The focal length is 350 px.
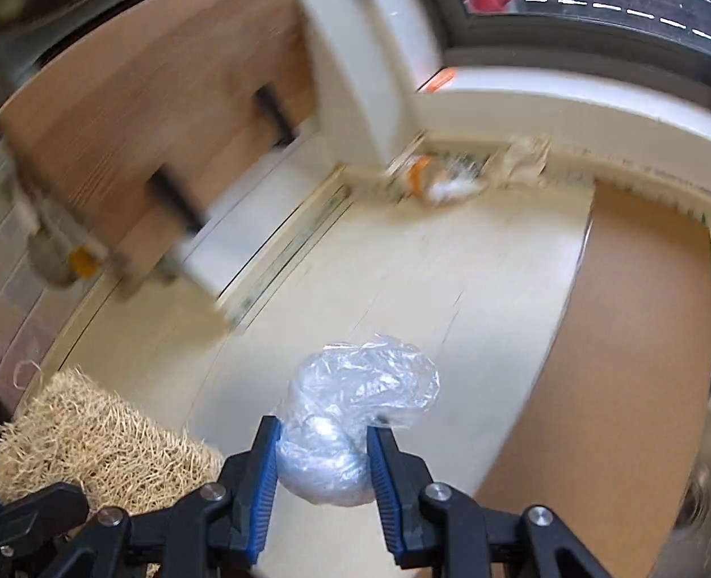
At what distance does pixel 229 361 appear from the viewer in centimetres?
36.7

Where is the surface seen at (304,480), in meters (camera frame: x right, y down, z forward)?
(-0.016, 0.065, 0.105)

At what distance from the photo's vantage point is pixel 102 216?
0.216m

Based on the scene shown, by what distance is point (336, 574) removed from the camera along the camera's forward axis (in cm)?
18.7

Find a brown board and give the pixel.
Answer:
(623, 376)

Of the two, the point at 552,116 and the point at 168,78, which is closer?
the point at 168,78

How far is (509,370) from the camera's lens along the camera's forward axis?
0.797ft

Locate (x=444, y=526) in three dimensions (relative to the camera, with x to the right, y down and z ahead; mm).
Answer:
(23, 55, 66)

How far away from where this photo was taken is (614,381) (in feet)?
0.638

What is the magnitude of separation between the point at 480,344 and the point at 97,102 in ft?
1.128

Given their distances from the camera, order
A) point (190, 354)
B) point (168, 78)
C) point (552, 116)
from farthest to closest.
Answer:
point (190, 354)
point (552, 116)
point (168, 78)

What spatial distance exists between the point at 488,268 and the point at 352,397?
0.764 ft

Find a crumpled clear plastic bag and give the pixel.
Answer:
(357,399)

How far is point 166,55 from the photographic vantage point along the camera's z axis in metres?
0.194

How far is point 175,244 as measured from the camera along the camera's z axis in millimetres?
321

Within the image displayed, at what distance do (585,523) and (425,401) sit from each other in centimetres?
15.6

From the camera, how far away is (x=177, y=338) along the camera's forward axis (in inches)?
17.35

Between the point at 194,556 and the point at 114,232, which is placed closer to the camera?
the point at 194,556

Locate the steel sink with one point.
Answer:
(709, 512)

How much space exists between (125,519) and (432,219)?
380 millimetres
